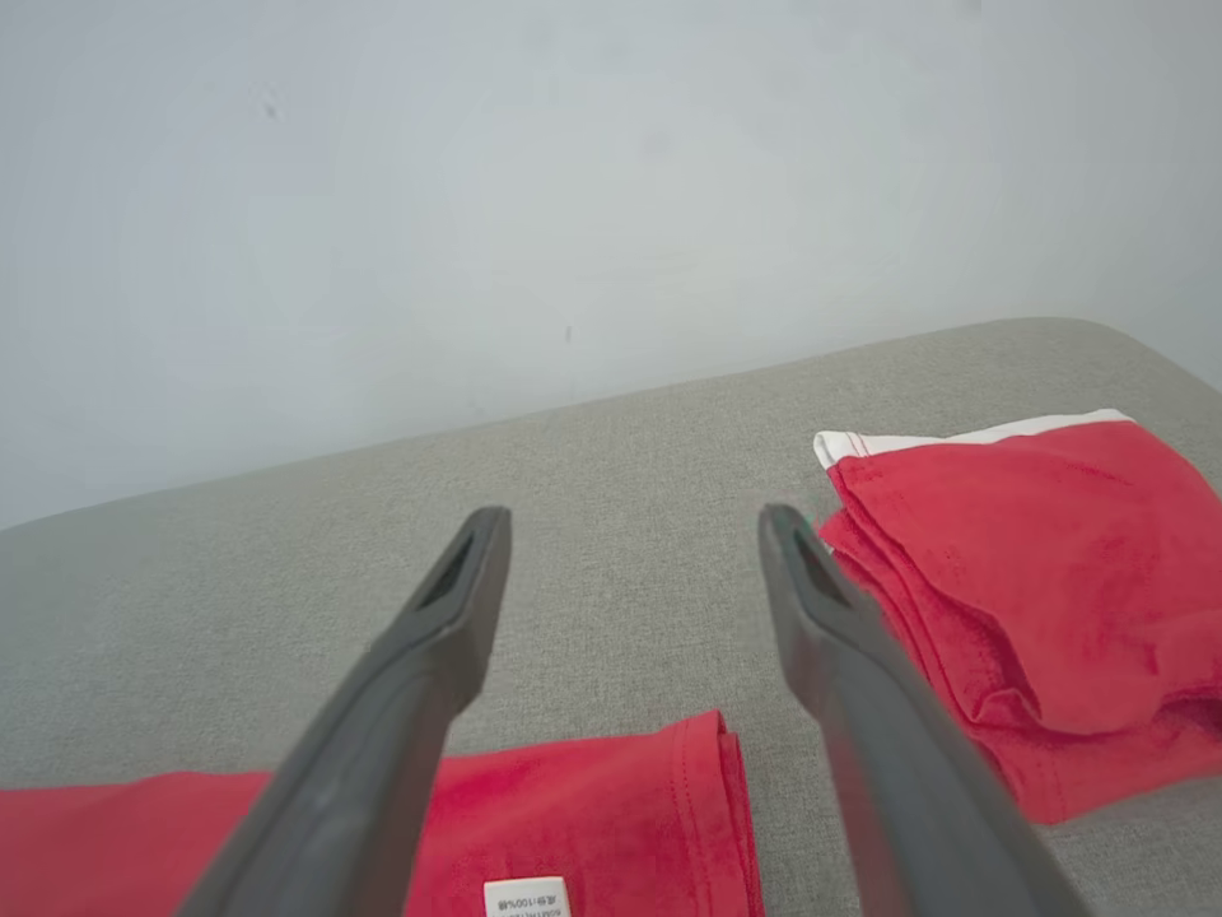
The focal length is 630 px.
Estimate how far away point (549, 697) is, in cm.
27.0
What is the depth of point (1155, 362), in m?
0.415
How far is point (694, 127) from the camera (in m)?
0.510
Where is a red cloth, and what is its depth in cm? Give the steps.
Position in the image: (1116, 647)
Endpoints: (976, 444), (1220, 773)
Size in pixels = √((1220 - 976)² + (773 - 444)²) = 410 px
Actual size ≈ 13.7 cm
Depth = focal length × actual size / size in pixels = 630 × 13.7 / 410 = 21.1 cm
